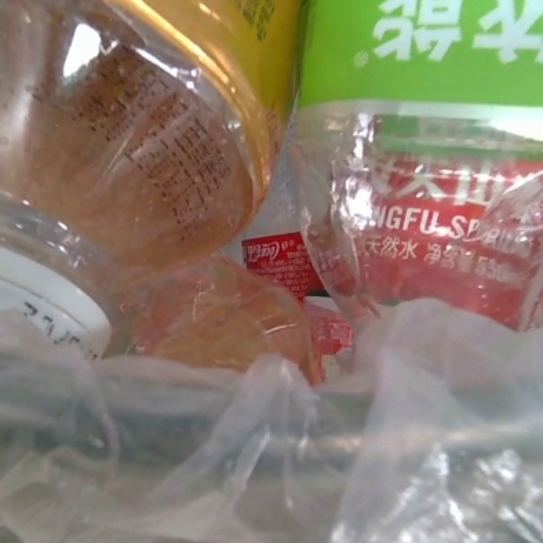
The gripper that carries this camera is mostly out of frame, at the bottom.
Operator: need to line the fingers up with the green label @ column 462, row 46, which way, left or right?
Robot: right
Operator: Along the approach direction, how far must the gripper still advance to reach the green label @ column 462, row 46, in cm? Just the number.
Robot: 4.8
